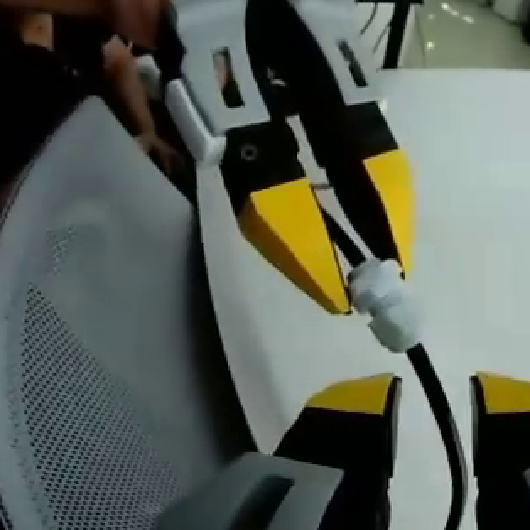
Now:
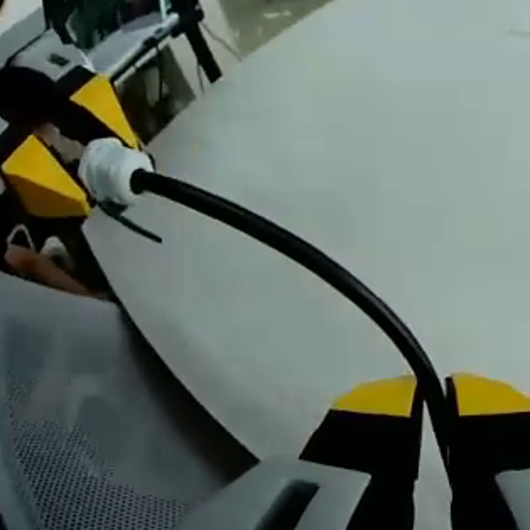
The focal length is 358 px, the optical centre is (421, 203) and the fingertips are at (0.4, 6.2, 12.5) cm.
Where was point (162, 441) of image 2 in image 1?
[182, 404]
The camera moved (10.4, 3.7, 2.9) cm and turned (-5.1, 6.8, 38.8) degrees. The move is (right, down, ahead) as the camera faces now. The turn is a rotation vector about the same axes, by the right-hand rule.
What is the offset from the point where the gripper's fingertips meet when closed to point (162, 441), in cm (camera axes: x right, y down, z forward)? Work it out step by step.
Same point in image 1: (182, 404)
Lens distortion: too large to triangulate
Estimated depth ≈ 16.6 cm
Right of the camera ≈ -19.0 cm
Down from the camera ≈ 17.6 cm
From the fingertips = (right, down, depth) - fingertips = (-19.0, 17.6, 16.6) - (0.4, 6.2, 12.5) = (-19.4, 11.4, 4.1) cm
Would closing now pinch that exact spot? no
